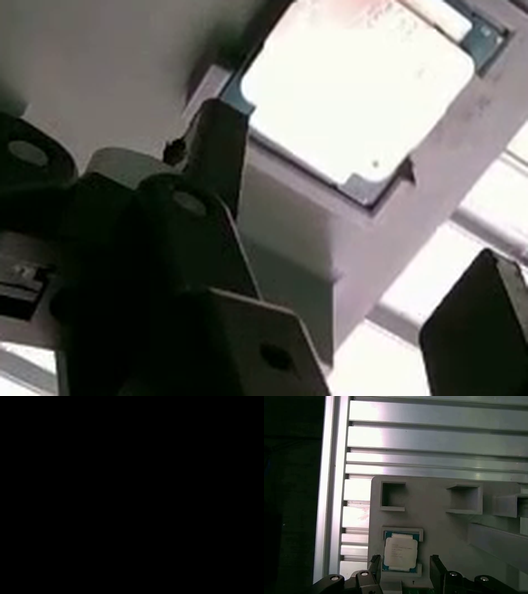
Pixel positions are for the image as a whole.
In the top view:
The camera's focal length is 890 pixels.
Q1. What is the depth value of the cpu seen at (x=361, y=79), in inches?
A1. 7.9 in

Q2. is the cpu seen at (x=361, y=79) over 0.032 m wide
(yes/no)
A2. Yes

